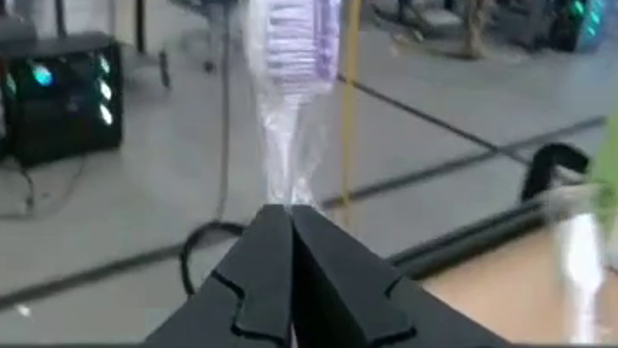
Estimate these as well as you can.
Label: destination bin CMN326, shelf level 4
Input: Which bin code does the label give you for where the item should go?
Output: Bin CMN326
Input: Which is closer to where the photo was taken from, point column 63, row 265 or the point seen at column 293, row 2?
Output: the point seen at column 293, row 2
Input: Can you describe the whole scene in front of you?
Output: My dark gripper fingers are in the foreground, with a purple and white bristled item in clear plastic just beyond their tips. Behind it is a blurry room with a pale floor, dark cables and black computer-like cases with glowing lights. At the lower right is part of a tan surface with a dark edge and a white item on it.
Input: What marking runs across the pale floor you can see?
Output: Dark straight lines run across it.
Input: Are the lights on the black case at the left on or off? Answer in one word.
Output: On
